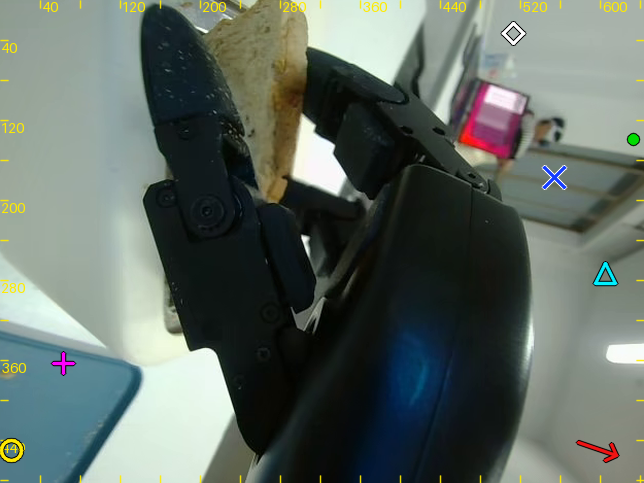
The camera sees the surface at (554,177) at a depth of 3.73 m.
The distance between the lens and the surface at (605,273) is 3.98 m.
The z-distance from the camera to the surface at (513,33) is 2.39 m.
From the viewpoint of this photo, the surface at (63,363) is 0.27 m away.
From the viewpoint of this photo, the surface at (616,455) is 2.68 m away.
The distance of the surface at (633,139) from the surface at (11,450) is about 4.02 m.
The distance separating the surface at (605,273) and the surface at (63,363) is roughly 5.32 m.
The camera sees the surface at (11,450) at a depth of 0.25 m.
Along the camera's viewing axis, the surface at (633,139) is 2.71 m out.
